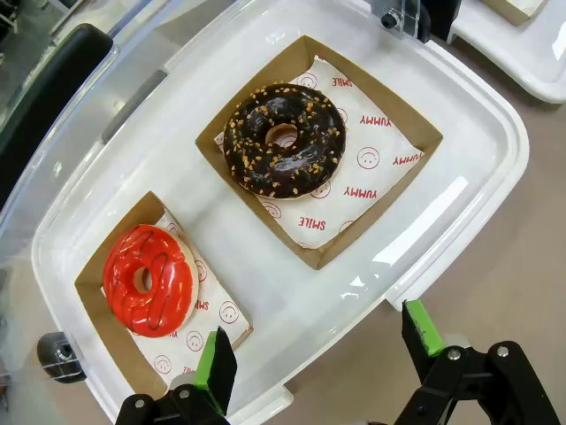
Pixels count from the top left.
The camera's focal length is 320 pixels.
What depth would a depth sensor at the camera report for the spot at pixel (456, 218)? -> Roughly 20.9 centimetres.
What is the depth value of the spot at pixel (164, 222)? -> Roughly 26.1 centimetres.
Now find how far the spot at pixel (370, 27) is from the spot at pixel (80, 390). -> Roughly 48.7 centimetres.
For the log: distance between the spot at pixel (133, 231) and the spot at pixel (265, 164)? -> Roughly 12.9 centimetres.
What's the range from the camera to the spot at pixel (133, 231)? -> Roughly 25.2 centimetres.
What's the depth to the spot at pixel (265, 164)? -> Roughly 21.9 centimetres.
